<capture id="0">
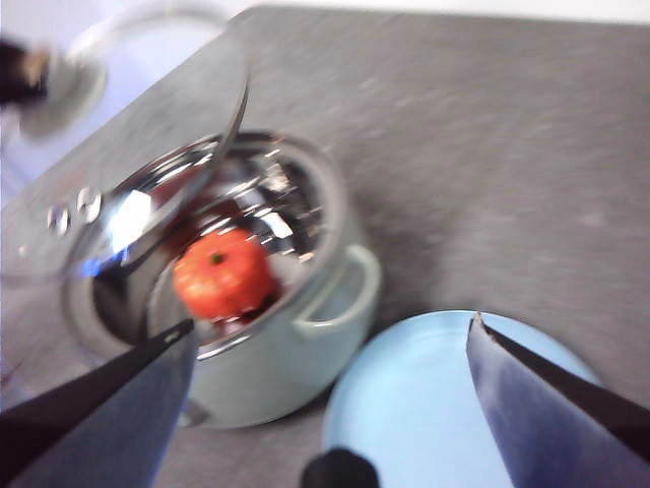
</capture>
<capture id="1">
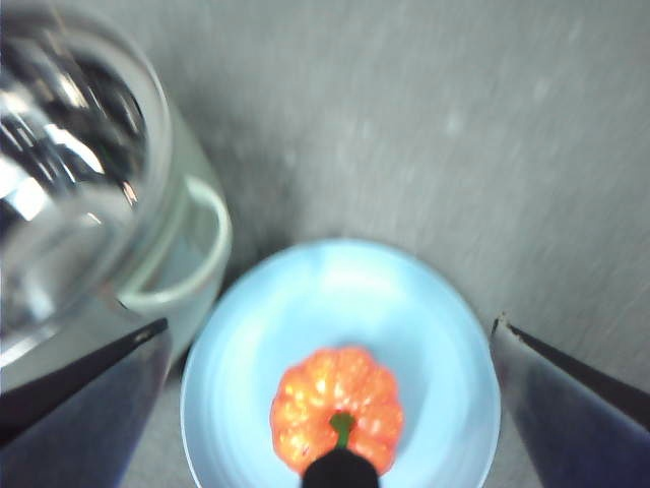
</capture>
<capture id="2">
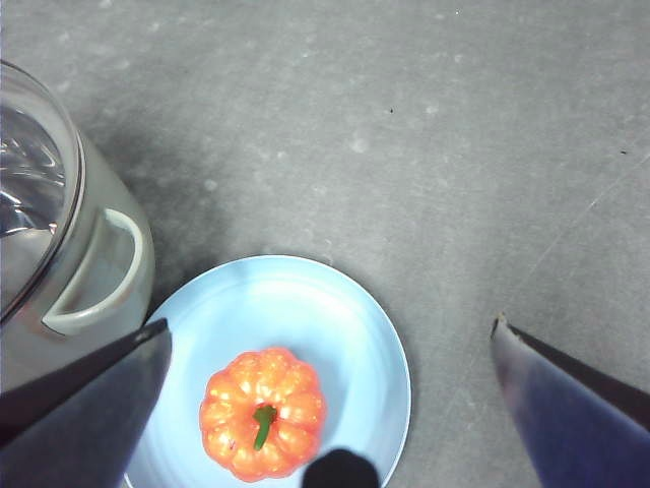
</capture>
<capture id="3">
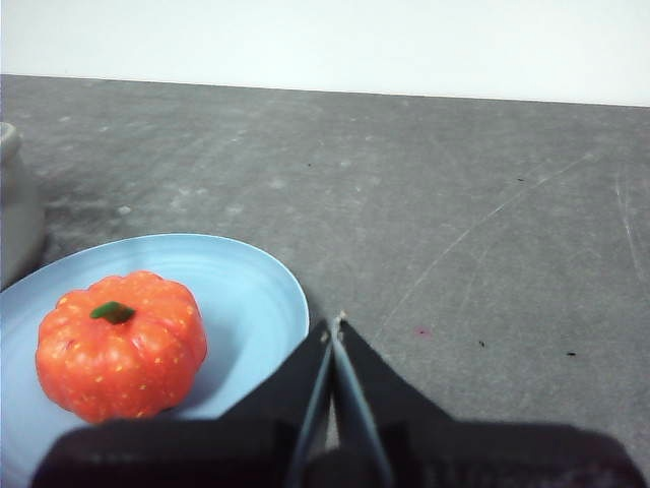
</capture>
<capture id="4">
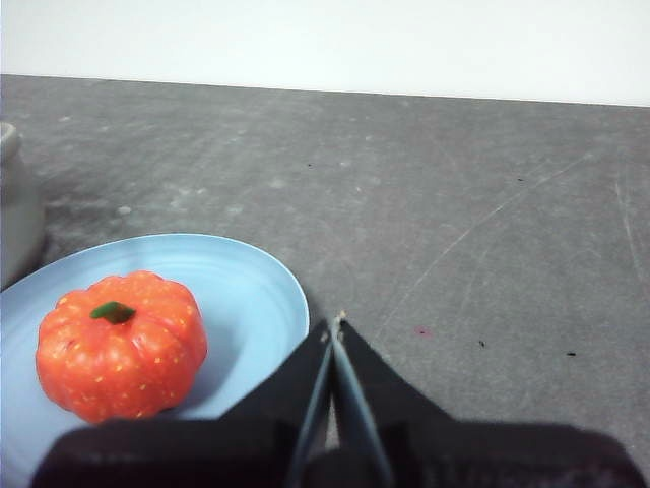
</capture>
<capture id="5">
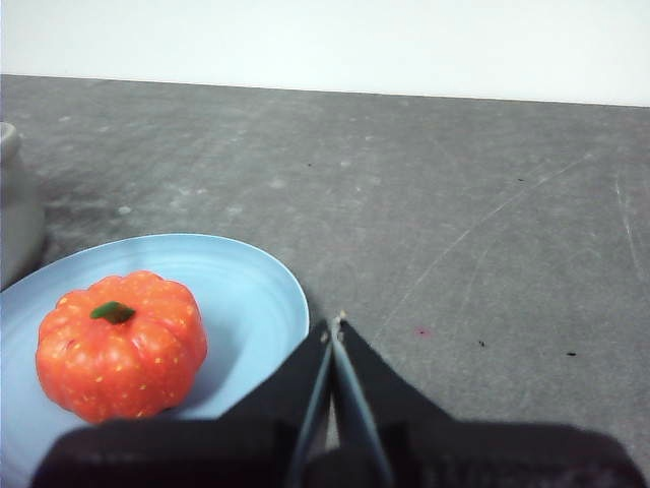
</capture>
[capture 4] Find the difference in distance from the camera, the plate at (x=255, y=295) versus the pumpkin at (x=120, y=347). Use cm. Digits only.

10.5

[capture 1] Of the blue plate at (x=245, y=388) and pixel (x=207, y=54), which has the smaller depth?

blue plate at (x=245, y=388)

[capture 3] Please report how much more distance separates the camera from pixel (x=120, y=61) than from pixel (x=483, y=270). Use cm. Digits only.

43.1

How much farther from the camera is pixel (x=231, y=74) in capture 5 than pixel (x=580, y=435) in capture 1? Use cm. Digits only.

66.8

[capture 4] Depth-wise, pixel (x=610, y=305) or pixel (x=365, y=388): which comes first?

pixel (x=365, y=388)

